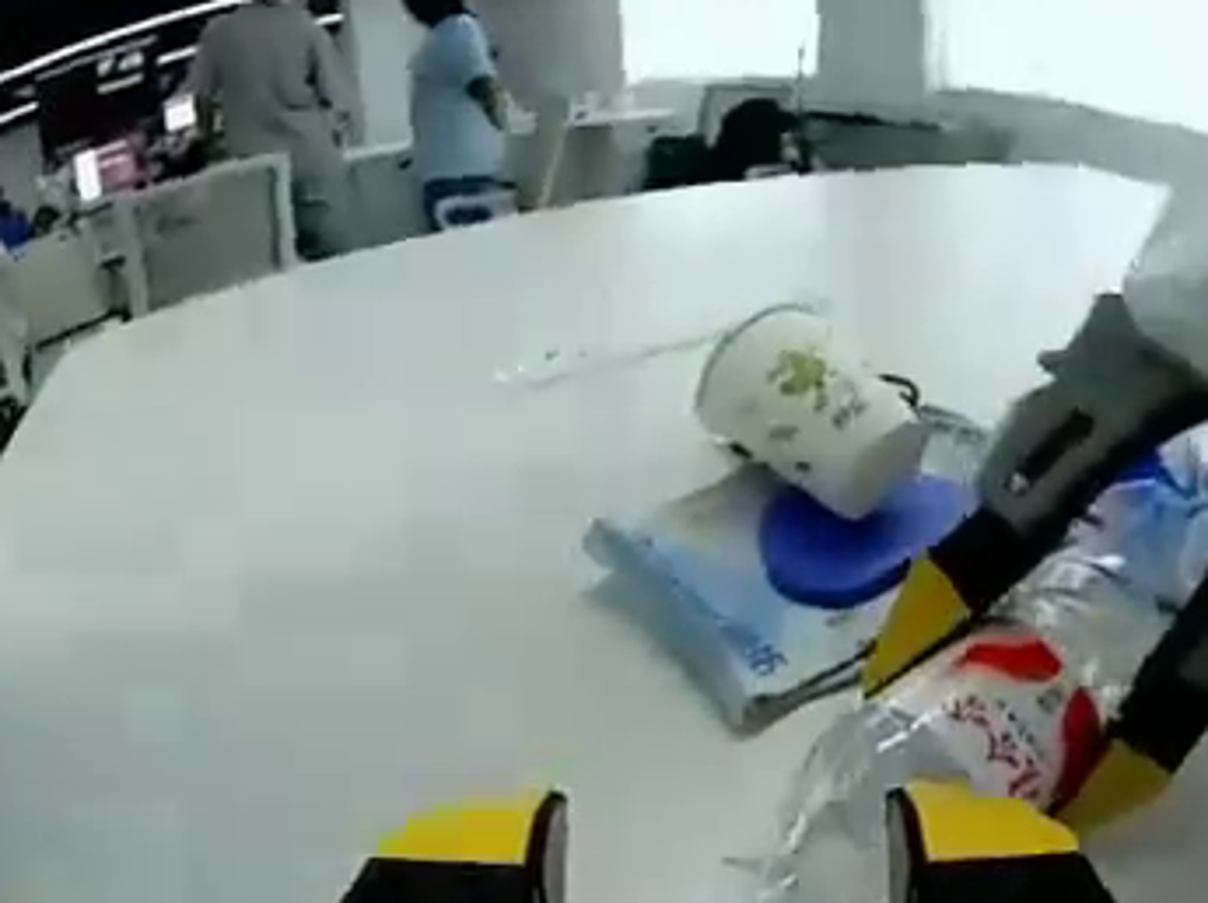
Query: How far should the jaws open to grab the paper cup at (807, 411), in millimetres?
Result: Roughly 58 millimetres
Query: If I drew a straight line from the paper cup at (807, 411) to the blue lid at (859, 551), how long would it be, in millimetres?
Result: Roughly 61 millimetres
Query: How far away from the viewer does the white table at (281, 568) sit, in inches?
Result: Roughly 12.1 inches
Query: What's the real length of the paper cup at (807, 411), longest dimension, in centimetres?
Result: Roughly 9.9 centimetres
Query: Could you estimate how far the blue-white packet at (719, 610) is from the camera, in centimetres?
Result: Roughly 27.3 centimetres
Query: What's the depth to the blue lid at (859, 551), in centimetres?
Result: Roughly 29.6 centimetres
